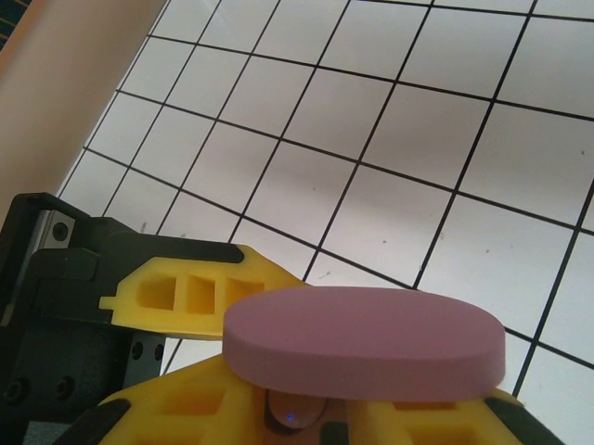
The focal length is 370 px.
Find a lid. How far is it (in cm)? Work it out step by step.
Pixel: (364, 341)
Edges: (223, 338), (505, 349)
Span in the image = sqrt((505 - 223)^2 + (349 - 338)^2) = 282 px
Real span ≈ 5.5 cm
Distance = focal length * real span / span in the image = 370 * 5.5 / 282 = 7.2 cm
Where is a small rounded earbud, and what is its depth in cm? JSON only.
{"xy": [293, 413], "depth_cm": 7.5}
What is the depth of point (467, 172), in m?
0.343
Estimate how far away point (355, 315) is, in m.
0.082
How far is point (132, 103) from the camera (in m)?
0.534
